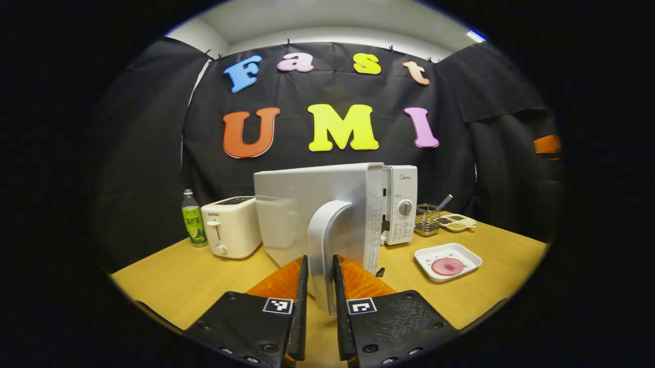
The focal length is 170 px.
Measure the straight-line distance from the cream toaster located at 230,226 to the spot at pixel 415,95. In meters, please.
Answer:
1.127 meters.
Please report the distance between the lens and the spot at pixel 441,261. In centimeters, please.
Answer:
26.1 centimeters.
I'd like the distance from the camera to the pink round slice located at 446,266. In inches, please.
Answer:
9.4 inches.
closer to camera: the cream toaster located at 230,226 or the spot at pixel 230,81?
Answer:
The cream toaster located at 230,226.
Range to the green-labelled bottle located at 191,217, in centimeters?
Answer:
34.5 centimeters.
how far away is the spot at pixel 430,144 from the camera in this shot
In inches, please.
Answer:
28.9 inches.
